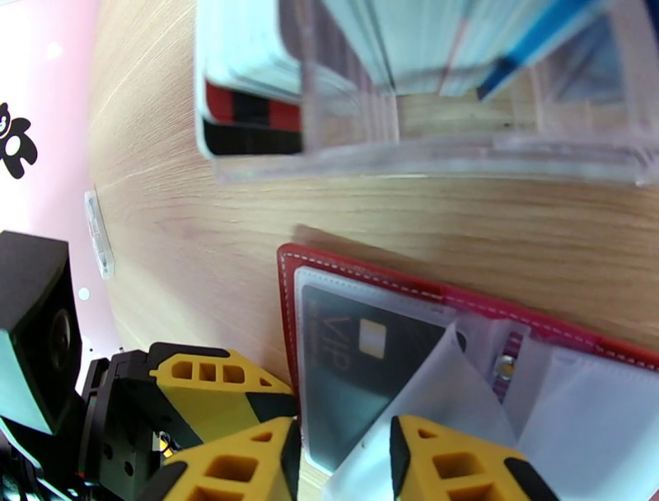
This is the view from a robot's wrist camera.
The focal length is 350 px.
How far is the raised pocket leaf at pixel x=436, y=371 from me, looking through this camera?
(A) 3 cm
(B) 8 cm
(C) 5 cm
B
camera to the rack at pixel x=462, y=152 distance pls
(A) 5 cm
(B) 18 cm
(C) 11 cm
(D) 8 cm
D
what depth is point x=469, y=373 at
(A) 5 cm
(B) 8 cm
B
Depth ordering question: point x=322, y=242 in front of point x=249, y=198 relative to the camera?
(A) Yes
(B) No
A
Please tell me the depth of point x=623, y=196 as seen from the camera.
(A) 5 cm
(B) 9 cm
A
Which is further off, point x=171, y=166 or point x=447, y=308?
(A) point x=171, y=166
(B) point x=447, y=308
A
distance from the raised pocket leaf at pixel x=436, y=371 to the rack at pixel x=462, y=152?
(A) 11 cm
(B) 3 cm
(C) 22 cm
(D) 5 cm
D
Range to point x=446, y=396?
(A) 2 cm
(B) 4 cm
(C) 17 cm
(D) 8 cm
D
